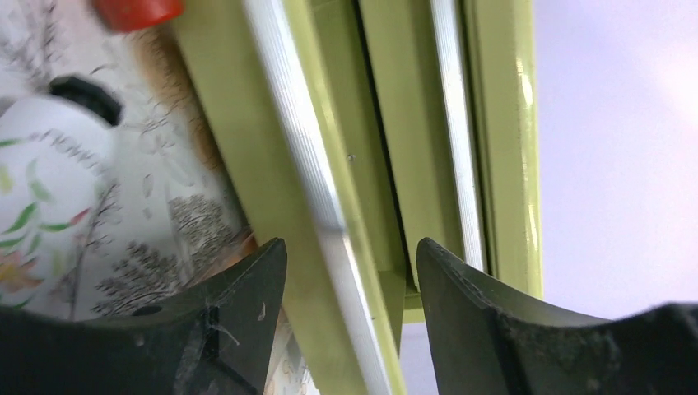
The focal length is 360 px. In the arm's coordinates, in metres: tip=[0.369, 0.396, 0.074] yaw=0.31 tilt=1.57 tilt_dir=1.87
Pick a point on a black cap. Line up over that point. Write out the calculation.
Black cap: at (68, 86)
Spot straight below the gripper: (206, 267)
Offset right in the image ≈ -0.091 m
Offset up in the image ≈ 0.005 m
Image right, in the arm's axes = (cos(yaw), sin(yaw)) = (cos(0.31), sin(0.31)) = (0.952, 0.305)
Image up, in the arm's axes = (-sin(yaw), cos(yaw)) = (-0.305, 0.952)
Move = offset right × image right + offset up × image up = -0.091 × (0.952, 0.305) + 0.005 × (-0.305, 0.952) = (-0.088, -0.023) m
New position = tip + move = (0.369, 0.396) + (-0.088, -0.023) = (0.281, 0.373) m
Distance to move = √((-0.088)² + (-0.023)²) = 0.091 m
Lined up to begin with (within 0.02 m)? 0.091 ≥ 0.02, so no
